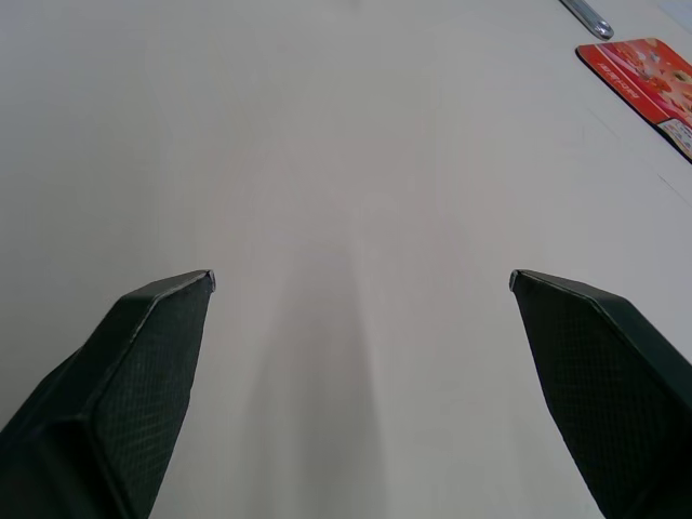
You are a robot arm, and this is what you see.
**Question:** Would the surface at column 614, row 122 be farther from the viewpoint than the surface at column 247, row 377?
A. Yes B. No
**Answer:** A.

**Question:** the surface at column 302, row 448 or the surface at column 581, row 466 nearer to camera
A. the surface at column 581, row 466 B. the surface at column 302, row 448
**Answer:** A.

**Question:** How far back from the lens is the surface at column 106, row 360?
A. 124 mm B. 262 mm C. 59 mm
**Answer:** C.

**Question:** what depth is the surface at column 355, row 306 at
A. 938 mm B. 158 mm C. 518 mm D. 286 mm
**Answer:** B.

